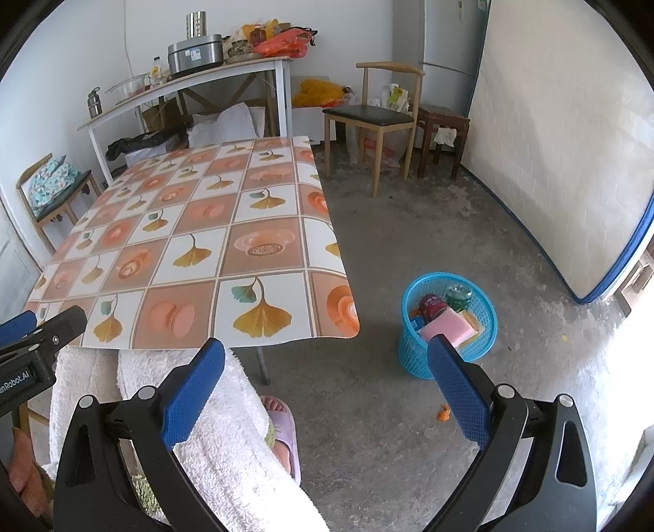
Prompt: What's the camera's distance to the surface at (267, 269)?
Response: 26.5 centimetres.

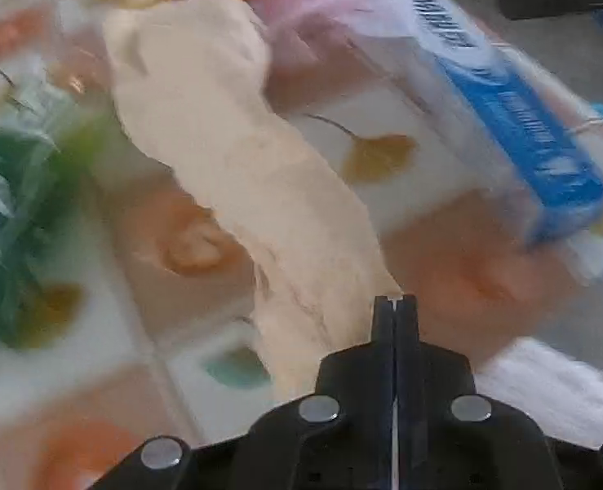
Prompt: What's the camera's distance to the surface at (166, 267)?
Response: 23.6 centimetres.

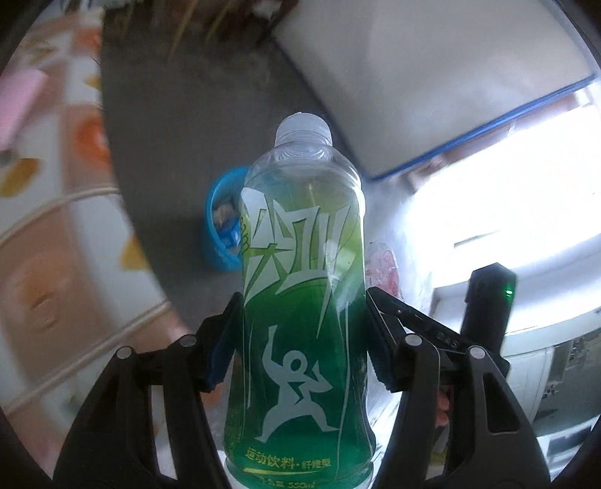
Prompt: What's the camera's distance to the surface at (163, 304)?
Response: 13.5 centimetres.

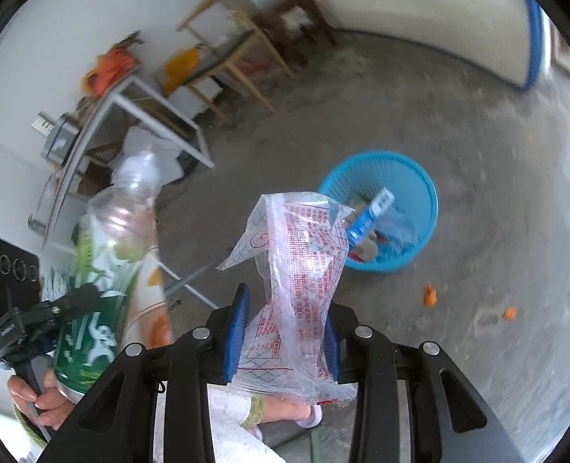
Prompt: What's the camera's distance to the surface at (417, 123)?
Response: 63.9 centimetres.

